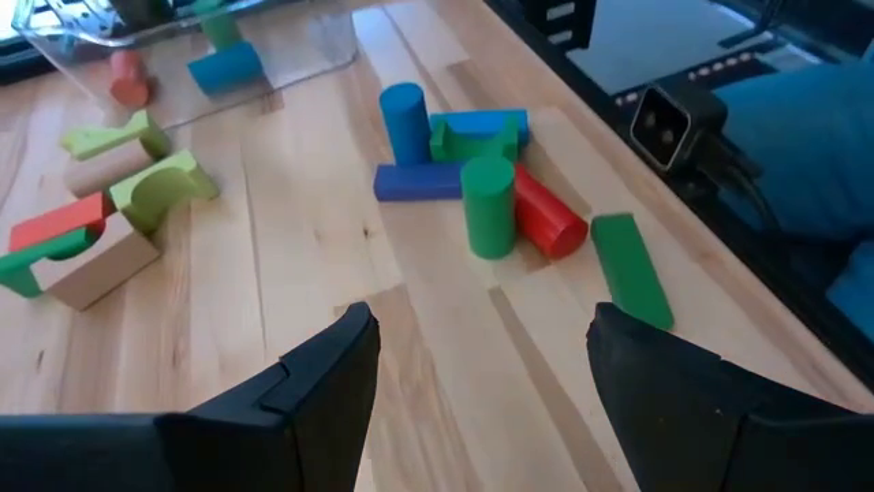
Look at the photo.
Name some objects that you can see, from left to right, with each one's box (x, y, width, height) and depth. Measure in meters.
1. green rectangular block: [0, 227, 97, 71]; 0.284 m
2. red rectangular block: [8, 191, 107, 60]; 0.302 m
3. clear plastic bin: [12, 0, 344, 127]; 0.395 m
4. wooden arch block: [31, 213, 129, 97]; 0.289 m
5. wooden arch block: [61, 109, 110, 52]; 0.357 m
6. wooden cylinder block: [64, 138, 89, 60]; 0.337 m
7. wooden cylinder block: [109, 51, 41, 58]; 0.359 m
8. wooden arch block: [111, 150, 107, 84]; 0.321 m
9. green cylinder block: [193, 0, 50, 52]; 0.366 m
10. blue rectangular block: [373, 163, 90, 38]; 0.302 m
11. wooden arch block: [429, 118, 90, 45]; 0.311 m
12. blue rectangular block: [430, 108, 100, 38]; 0.327 m
13. green cylinder block: [460, 156, 56, 104]; 0.232 m
14. red cylinder block: [515, 164, 74, 96]; 0.254 m
15. green rectangular block: [591, 213, 84, 118]; 0.238 m

